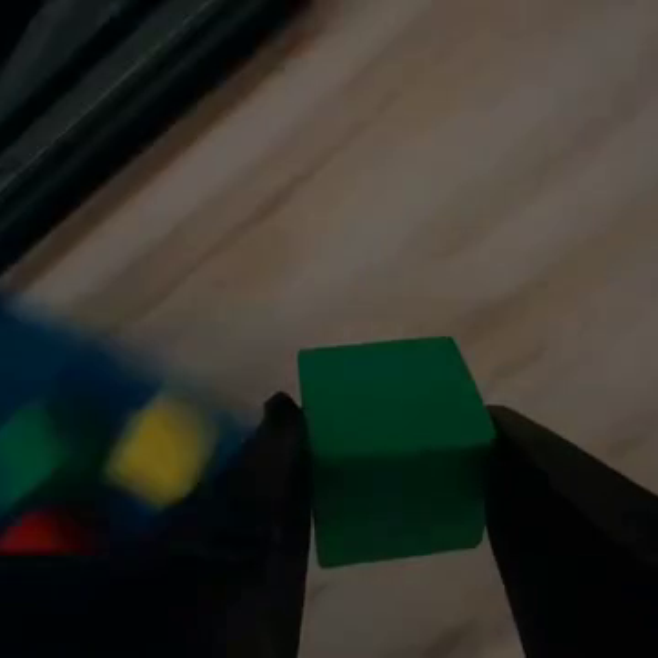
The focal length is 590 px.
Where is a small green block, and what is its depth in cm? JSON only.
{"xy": [399, 419], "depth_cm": 9.6}
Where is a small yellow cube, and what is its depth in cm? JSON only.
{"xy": [163, 450], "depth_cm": 20.5}
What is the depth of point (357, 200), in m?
0.240
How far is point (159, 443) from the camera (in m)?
0.205
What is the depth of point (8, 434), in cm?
23.0
